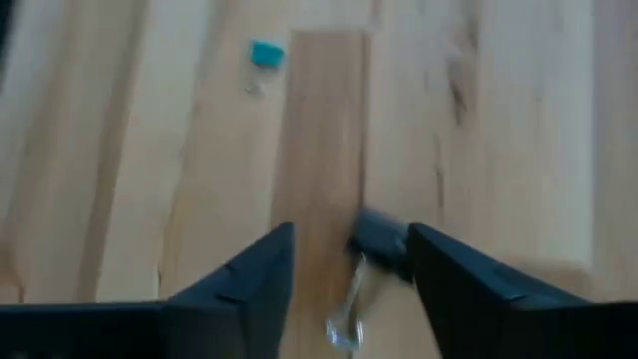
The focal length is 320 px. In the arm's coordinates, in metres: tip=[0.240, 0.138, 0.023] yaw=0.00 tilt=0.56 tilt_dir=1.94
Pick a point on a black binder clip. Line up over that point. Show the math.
Black binder clip: at (378, 237)
Spot straight below the gripper: (364, 234)
Gap right in the picture ~ 0.006 m
Gap up in the picture ~ -0.001 m
Picture right, in the arm's axes = (cos(yaw), sin(yaw)) = (cos(0.00), sin(0.00)) = (1.000, 0.000)
Picture up, in the arm's axes = (-sin(yaw), cos(yaw)) = (0.000, 1.000)
Move = gap right * picture right + gap up * picture up = 0.006 * (1.000, 0.000) + (-0.001) * (0.000, 1.000) = (0.006, -0.001) m
Target = tip + move = (0.240, 0.138) + (0.006, -0.001) = (0.246, 0.137) m
Distance to move = sqrt(0.006**2 + (-0.001)**2) = 0.006 m
Lined up already (within 0.02 m)? 0.006 < 0.02, so yes
